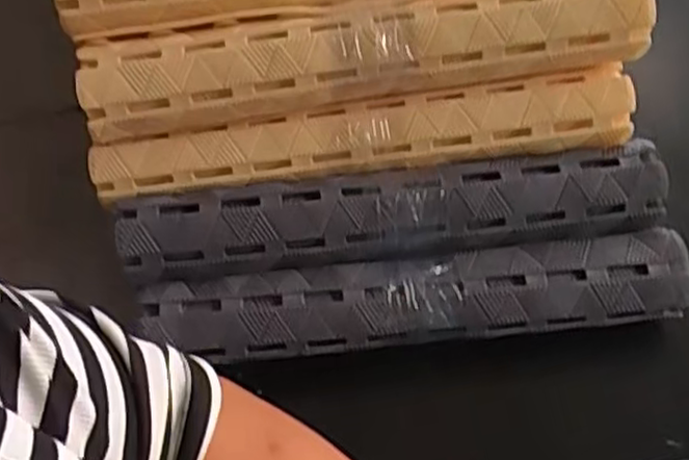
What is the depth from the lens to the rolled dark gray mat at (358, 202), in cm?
54.8
